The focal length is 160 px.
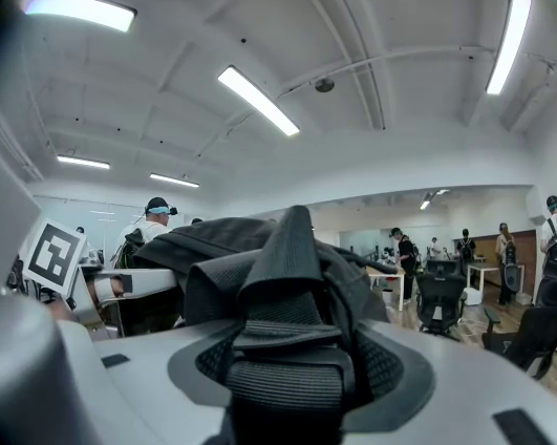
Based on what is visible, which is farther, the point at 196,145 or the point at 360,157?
the point at 196,145

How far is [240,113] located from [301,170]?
64.83 inches

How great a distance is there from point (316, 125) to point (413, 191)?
2165mm

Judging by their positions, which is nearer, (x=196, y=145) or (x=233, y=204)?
(x=196, y=145)

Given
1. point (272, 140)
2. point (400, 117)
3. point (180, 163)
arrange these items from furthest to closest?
point (180, 163) > point (272, 140) > point (400, 117)

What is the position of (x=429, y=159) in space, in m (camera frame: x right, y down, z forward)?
(2.412, -1.132, 1.826)

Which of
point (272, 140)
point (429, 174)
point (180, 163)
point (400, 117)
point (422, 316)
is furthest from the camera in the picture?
point (180, 163)

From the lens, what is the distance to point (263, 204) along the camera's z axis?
390.7cm

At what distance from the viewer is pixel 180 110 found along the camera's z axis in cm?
246.0

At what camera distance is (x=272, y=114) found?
1733 millimetres

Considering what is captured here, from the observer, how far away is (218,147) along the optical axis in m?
3.674

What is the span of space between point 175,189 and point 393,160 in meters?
5.564

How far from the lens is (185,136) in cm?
319.4

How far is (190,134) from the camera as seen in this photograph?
10.354 feet

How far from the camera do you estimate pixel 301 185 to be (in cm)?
330.4

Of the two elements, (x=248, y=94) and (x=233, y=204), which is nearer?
(x=248, y=94)

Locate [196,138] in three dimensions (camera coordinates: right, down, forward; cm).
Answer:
(-188.6, -192.3, 329.9)

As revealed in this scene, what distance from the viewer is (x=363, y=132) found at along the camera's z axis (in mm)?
2577

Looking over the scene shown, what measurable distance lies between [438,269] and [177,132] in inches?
190.39

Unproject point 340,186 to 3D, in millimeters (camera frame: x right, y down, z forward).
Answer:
(1136, -695, 2775)

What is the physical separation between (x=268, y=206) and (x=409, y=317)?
368.9 centimetres

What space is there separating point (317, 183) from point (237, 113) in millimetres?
2020

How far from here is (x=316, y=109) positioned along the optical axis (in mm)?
2419
